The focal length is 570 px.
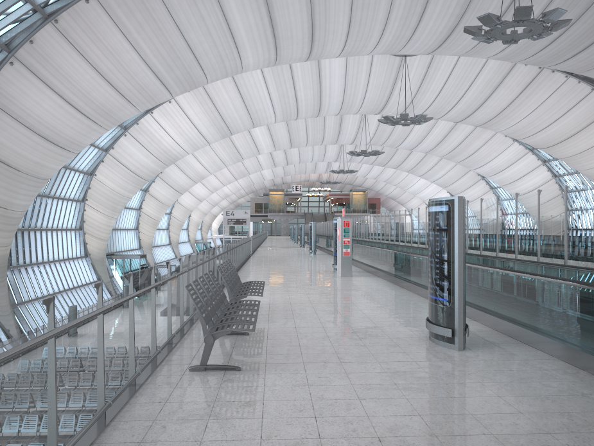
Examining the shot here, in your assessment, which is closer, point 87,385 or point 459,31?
point 87,385

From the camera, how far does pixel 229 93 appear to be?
4351 centimetres

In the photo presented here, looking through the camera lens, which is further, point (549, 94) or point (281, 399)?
point (549, 94)

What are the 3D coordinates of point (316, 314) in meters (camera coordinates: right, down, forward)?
(0.35, 1.59, 9.90)

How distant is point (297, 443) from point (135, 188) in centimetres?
4705

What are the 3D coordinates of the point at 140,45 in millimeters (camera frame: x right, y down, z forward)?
(-7231, -8171, 26481)

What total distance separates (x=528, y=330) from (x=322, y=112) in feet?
144

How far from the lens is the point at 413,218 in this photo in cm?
1987

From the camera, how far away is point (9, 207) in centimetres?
2969

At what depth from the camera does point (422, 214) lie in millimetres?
18657

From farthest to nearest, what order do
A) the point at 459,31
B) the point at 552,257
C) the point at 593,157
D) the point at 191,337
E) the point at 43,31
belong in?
the point at 593,157 → the point at 459,31 → the point at 43,31 → the point at 552,257 → the point at 191,337

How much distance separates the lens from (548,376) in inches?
222

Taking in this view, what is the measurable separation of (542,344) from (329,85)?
39.7 m

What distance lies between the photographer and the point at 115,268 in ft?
171

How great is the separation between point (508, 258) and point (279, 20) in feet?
66.2

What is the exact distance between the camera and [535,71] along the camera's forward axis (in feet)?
140

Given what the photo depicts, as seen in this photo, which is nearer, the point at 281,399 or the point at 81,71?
the point at 281,399

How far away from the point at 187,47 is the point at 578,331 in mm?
24977

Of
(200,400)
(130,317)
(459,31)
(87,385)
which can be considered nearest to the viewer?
(87,385)

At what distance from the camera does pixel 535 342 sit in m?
7.01

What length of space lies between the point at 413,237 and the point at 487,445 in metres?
16.3

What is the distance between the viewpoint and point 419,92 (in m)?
46.0

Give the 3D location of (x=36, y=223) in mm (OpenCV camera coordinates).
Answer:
(-17165, 65, 37955)
